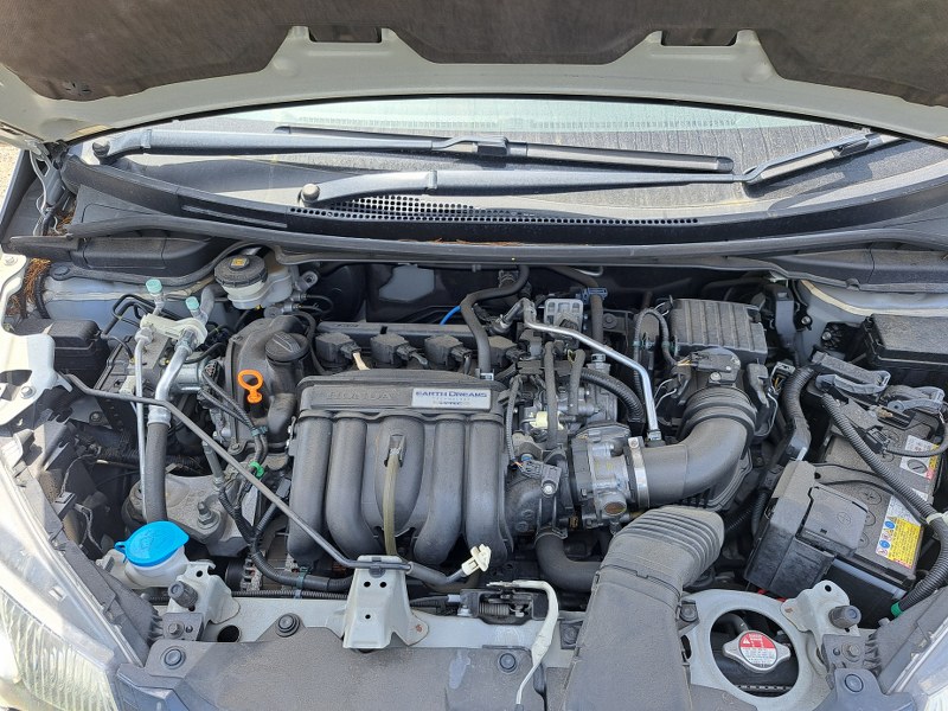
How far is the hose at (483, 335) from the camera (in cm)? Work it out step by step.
Opposite edges: (522, 265), (479, 375)
True size ≈ 17.4 cm
Size in the image = √((522 − 479)² + (375 − 265)²) = 118 px
Focal length ≈ 660 px
Distance = focal length × true size / size in the image = 660 × 17.4 / 118 = 97.3 cm
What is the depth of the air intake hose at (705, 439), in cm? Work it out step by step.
Opposite edges: (747, 398), (648, 504)
True size ≈ 19.2 cm
Size in the image = √((747 − 648)² + (504 − 398)²) = 145 px
Distance = focal length × true size / size in the image = 660 × 19.2 / 145 = 87.4 cm
